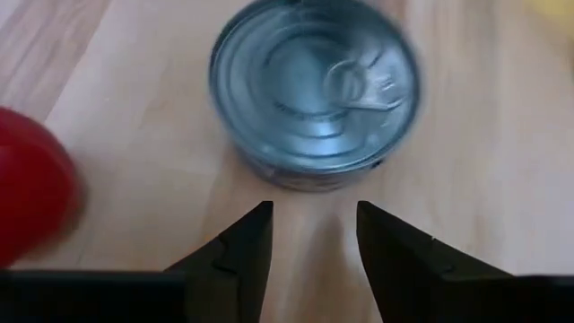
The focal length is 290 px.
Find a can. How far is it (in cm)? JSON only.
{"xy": [314, 90], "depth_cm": 11.2}
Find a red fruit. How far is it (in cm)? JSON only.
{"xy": [27, 179], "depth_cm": 9.2}
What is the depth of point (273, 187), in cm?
13.2
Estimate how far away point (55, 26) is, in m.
0.154
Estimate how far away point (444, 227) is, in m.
0.130
